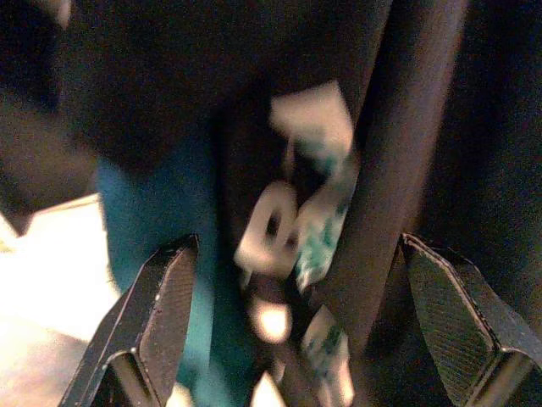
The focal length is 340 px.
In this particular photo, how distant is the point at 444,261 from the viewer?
0.289ft

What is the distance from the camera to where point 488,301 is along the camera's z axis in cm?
7.7

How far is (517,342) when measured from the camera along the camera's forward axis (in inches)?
2.65

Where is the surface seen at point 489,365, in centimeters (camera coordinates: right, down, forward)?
(4.5, 3.4, 6.9)

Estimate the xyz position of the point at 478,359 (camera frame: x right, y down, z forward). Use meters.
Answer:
(0.044, 0.034, 0.071)

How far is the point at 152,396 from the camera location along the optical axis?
0.236ft

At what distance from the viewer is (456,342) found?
78 millimetres

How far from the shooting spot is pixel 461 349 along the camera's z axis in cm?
7.6

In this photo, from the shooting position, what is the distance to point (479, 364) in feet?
0.23

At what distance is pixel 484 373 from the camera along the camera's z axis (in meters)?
0.07

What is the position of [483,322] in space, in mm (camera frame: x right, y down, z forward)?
(45, 26, 72)

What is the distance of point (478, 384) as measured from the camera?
0.07m
